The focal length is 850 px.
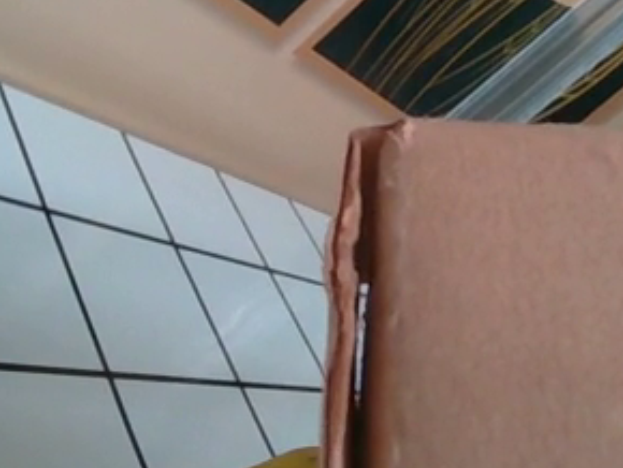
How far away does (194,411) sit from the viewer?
0.43m

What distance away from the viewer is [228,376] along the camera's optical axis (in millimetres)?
475

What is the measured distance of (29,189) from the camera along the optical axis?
0.44 metres

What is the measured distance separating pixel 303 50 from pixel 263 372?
0.26 metres

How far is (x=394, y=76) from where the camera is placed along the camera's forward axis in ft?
2.37

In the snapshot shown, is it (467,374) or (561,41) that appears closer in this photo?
(467,374)

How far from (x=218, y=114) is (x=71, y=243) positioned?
0.24 meters

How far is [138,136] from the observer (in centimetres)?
58.6

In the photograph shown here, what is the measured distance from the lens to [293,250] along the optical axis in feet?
2.18

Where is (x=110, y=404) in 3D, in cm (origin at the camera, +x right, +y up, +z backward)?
(-8.9, -7.6, -38.5)

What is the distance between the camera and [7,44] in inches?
19.91

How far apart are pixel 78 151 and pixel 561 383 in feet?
1.60

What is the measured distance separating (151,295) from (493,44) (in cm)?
43.1

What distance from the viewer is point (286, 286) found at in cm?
61.5

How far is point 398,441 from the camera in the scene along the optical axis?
1.86 inches

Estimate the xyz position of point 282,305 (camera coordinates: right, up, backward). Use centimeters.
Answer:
(-1.9, -4.9, -58.7)

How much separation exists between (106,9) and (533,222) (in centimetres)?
51.3

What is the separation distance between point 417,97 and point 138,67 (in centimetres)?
28.5

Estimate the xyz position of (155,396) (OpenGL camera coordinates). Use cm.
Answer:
(-7.4, -7.7, -41.4)

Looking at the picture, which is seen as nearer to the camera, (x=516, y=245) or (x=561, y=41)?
(x=516, y=245)
